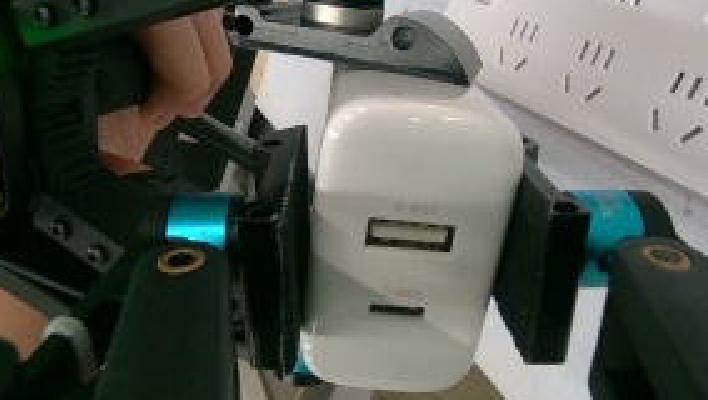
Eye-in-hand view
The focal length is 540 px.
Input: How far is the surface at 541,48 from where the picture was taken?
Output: Approx. 23.8 cm.
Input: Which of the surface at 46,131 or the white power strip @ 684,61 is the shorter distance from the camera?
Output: The surface at 46,131.
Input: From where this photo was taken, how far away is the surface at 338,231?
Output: Approx. 9.1 cm.
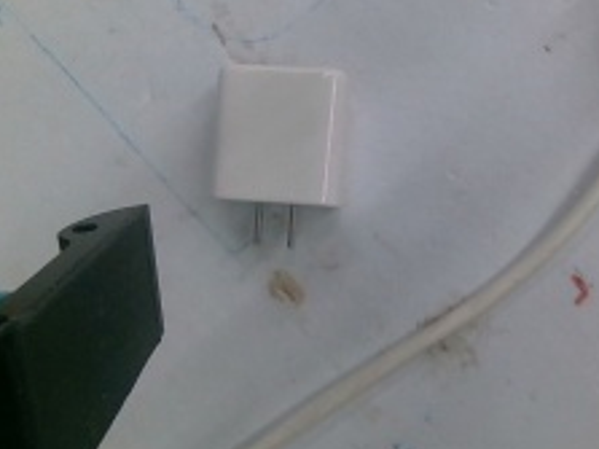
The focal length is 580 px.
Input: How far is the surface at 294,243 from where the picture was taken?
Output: Approx. 23.0 cm.
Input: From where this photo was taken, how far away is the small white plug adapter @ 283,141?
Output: Approx. 20.7 cm.
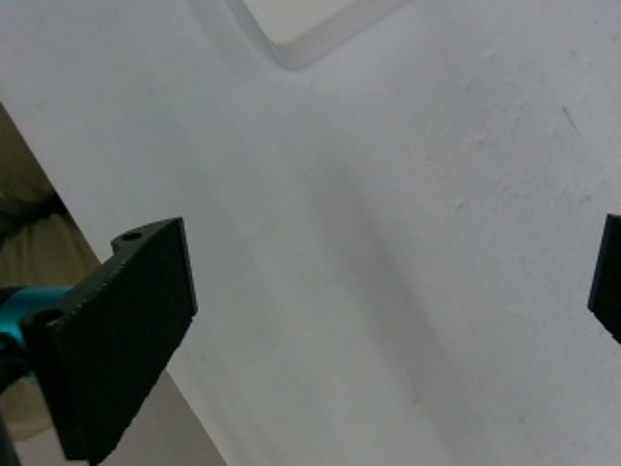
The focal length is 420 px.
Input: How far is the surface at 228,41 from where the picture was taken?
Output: Approx. 21.6 cm.
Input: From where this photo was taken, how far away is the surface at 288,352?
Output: Approx. 20.9 cm.
